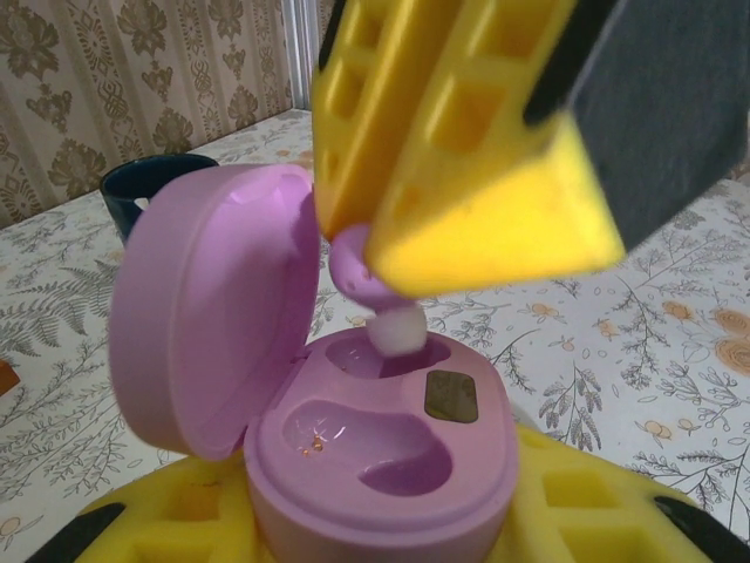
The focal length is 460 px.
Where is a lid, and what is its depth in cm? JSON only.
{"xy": [217, 280], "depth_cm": 6.7}
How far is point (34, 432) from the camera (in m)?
0.27
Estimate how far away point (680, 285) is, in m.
0.38
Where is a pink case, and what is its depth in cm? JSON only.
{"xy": [319, 439], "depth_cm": 6.8}
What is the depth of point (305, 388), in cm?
7.4
